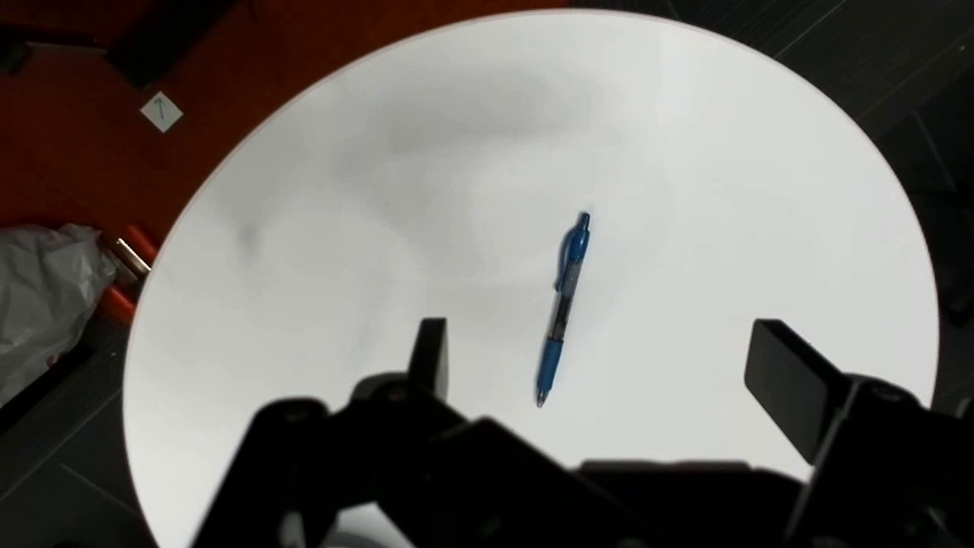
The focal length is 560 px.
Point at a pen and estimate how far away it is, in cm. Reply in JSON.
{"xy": [561, 312], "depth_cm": 37.8}
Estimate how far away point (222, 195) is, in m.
0.34
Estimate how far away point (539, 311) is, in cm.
38.4
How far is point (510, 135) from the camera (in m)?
0.34
